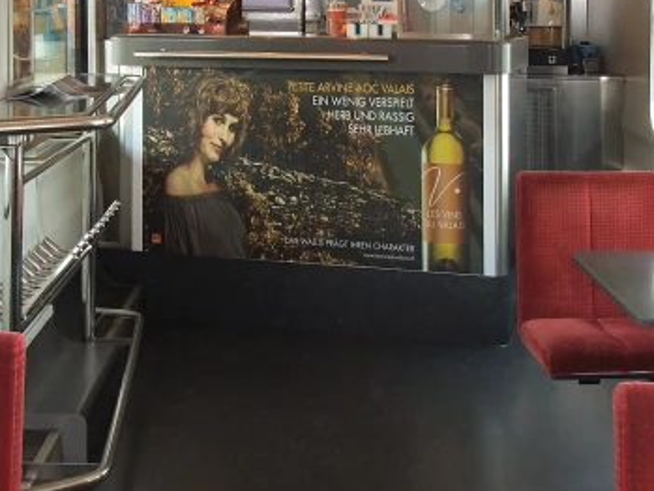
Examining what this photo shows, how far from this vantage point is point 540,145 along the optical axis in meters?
8.13

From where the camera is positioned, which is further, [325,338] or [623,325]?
[325,338]

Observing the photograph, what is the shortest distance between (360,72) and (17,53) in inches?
59.3

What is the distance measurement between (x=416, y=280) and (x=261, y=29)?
9.62 feet

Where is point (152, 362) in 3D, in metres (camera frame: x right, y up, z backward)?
(-0.75, -0.51, -5.32)

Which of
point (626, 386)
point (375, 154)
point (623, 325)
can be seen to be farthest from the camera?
point (375, 154)

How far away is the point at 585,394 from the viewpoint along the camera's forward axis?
4.86 m

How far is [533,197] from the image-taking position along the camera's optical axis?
4.02m

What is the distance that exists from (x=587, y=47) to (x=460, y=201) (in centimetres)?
325

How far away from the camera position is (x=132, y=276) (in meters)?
5.98

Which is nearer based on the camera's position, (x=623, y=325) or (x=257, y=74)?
(x=623, y=325)

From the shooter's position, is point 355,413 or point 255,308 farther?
point 255,308

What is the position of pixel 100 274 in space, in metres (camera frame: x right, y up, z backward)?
(-1.16, -0.15, -6.34)

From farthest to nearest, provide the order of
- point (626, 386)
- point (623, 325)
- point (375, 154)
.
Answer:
point (375, 154) > point (623, 325) > point (626, 386)

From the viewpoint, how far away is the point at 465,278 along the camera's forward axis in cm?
550

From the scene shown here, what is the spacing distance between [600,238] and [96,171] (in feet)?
9.49

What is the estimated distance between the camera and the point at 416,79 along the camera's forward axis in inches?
213

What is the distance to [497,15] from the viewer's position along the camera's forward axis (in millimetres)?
6406

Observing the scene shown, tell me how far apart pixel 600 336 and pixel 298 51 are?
88.4 inches

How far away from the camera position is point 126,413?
15.3 feet

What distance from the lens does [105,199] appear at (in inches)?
268

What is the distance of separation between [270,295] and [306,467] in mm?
1841

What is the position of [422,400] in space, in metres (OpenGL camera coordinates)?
(0.37, -0.60, -4.81)
